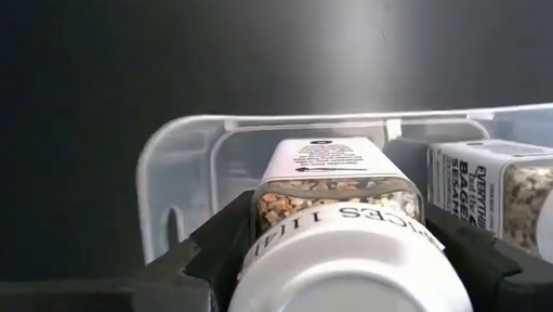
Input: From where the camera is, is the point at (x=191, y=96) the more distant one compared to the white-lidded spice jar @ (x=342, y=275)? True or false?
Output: true
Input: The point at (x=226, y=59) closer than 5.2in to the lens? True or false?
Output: false
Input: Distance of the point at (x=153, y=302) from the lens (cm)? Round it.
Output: Its depth is about 5cm.
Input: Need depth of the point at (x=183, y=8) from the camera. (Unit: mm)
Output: That's 206mm.
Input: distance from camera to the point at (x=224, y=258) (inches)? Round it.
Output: It's 3in away.
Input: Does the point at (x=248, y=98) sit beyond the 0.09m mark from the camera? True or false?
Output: true
